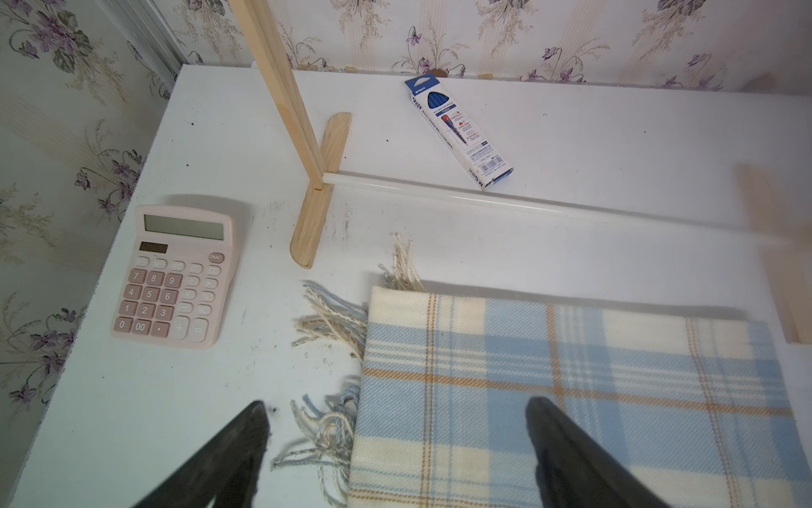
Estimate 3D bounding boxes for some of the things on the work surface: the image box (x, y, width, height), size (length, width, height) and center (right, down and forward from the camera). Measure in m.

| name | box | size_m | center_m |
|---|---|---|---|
| pink calculator | [112, 205, 127, 144] | [0.140, 0.121, 0.042] | [-0.263, 0.024, 0.326] |

